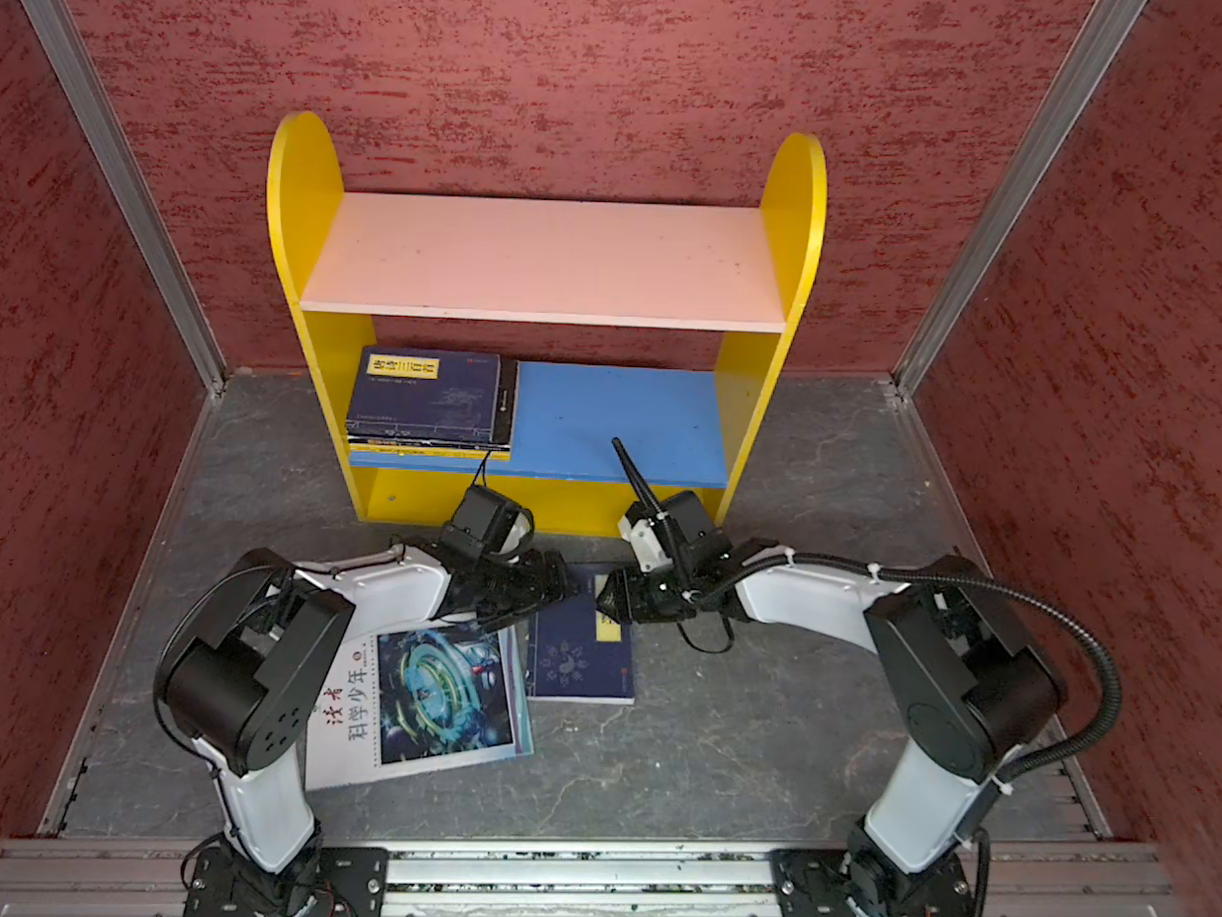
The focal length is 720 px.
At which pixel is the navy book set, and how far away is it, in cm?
(419, 397), 94.9 cm
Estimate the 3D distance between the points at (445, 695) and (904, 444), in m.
0.83
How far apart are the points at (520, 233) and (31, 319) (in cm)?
56.0
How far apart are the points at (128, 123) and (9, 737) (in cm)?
75.7
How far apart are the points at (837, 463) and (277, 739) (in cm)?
93.7
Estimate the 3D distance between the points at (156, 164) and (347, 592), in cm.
76.9
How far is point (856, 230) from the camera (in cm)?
107.0
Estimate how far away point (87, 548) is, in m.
0.93
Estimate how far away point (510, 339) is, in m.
1.22
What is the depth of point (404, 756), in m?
0.84
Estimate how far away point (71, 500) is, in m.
0.88
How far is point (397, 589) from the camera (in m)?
0.62
